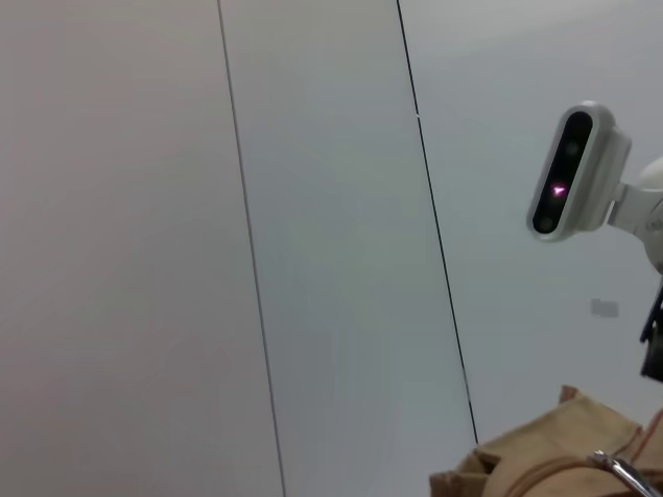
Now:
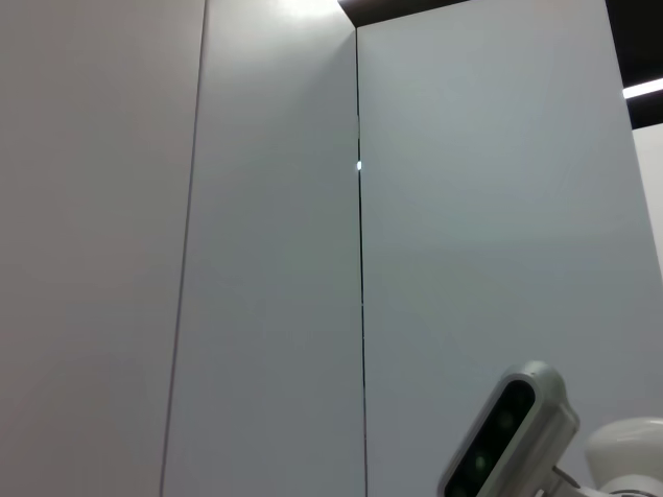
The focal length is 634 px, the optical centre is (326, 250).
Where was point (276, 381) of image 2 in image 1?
[345, 201]
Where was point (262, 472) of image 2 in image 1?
[348, 279]
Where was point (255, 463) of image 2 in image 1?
[339, 272]
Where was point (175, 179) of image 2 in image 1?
[210, 23]
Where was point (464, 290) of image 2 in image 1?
[520, 84]
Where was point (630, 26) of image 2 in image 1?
out of view
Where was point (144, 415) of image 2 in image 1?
[232, 240]
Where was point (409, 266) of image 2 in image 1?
[462, 71]
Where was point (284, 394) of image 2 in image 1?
[356, 211]
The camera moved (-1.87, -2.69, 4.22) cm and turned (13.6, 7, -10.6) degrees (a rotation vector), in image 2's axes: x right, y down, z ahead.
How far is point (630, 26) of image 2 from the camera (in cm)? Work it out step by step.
Same point in image 1: out of view, so can't triangulate
Depth: about 284.5 cm
